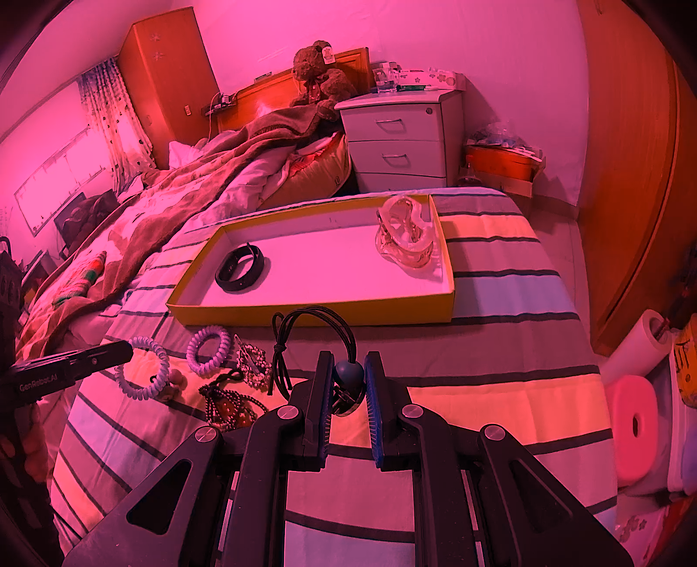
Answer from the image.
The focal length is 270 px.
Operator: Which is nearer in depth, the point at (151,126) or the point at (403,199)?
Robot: The point at (403,199).
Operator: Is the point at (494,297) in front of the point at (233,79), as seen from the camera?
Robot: Yes.
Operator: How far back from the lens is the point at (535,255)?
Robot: 22.0 centimeters.
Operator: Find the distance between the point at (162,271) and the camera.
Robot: 37.1 centimeters.
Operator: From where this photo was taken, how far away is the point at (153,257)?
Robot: 54.9 centimeters.
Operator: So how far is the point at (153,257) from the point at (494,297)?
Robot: 71.4 centimeters.
